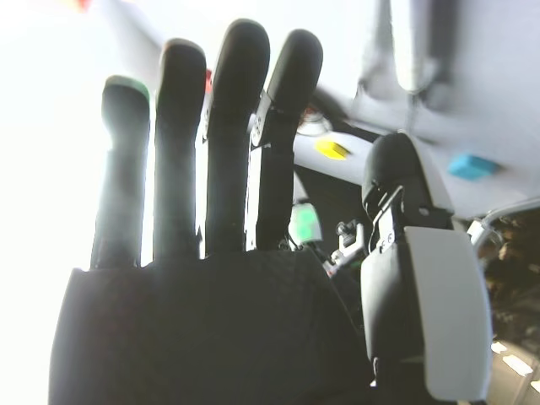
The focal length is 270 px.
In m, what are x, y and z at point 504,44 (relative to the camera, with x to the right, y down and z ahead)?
(0.167, -0.124, 0.178)

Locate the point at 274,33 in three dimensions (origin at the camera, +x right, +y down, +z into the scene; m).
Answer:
(0.003, -0.193, 0.275)

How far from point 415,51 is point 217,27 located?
0.22 m

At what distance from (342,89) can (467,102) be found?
133 millimetres

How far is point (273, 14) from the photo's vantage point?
25.0cm

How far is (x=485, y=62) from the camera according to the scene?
20.1 cm

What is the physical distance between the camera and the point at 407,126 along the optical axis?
34.0cm

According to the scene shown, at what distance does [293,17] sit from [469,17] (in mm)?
144

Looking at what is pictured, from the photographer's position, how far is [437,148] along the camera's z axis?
365 mm

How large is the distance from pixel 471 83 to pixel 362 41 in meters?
0.10

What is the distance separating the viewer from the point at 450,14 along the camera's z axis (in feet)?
0.57

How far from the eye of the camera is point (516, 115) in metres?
0.24

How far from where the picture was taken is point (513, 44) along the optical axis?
175mm

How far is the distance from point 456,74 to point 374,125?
14.8cm

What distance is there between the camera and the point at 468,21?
0.17m

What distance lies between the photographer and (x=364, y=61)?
260mm

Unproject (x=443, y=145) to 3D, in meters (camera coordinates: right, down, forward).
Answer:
(0.229, -0.096, 0.349)

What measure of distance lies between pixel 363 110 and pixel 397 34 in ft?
0.47
